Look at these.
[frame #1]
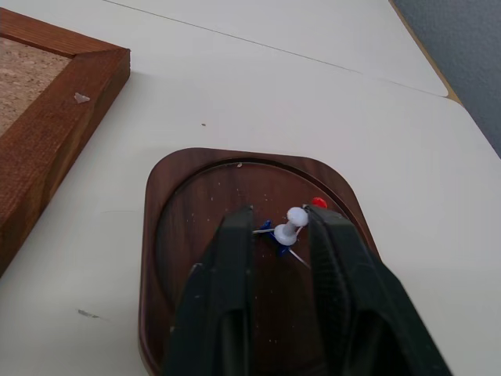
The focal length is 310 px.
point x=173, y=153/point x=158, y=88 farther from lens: point x=158, y=88
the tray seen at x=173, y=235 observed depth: 4.2 inches
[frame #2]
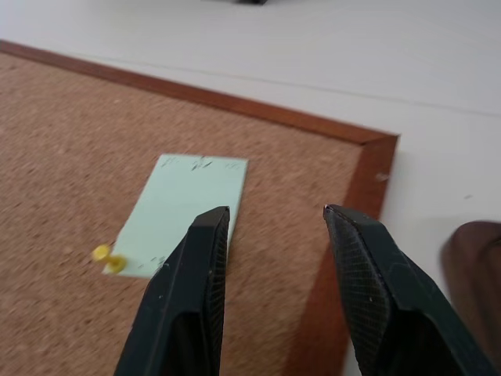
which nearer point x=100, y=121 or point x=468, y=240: point x=468, y=240
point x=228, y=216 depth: 3.9 inches
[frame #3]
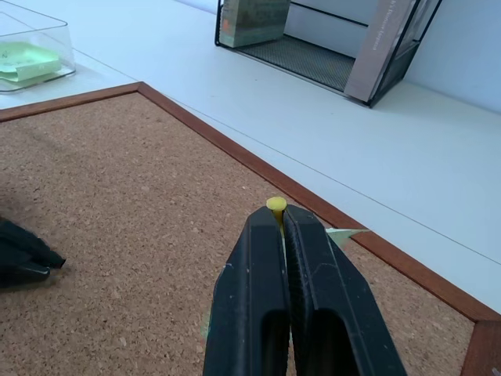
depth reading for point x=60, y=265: 6.2 inches
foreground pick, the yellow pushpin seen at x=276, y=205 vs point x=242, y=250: point x=242, y=250
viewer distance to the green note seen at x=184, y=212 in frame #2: 5.8 inches
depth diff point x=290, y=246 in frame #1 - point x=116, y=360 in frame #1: 1.3 inches
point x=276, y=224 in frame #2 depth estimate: 5.5 inches
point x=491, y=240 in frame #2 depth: 5.3 inches
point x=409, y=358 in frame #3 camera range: 6.2 inches
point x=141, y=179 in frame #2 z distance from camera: 6.4 inches
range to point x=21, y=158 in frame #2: 6.9 inches
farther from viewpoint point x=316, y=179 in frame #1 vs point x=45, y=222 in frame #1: point x=316, y=179 in frame #1
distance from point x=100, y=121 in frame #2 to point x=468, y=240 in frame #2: 8.5 inches
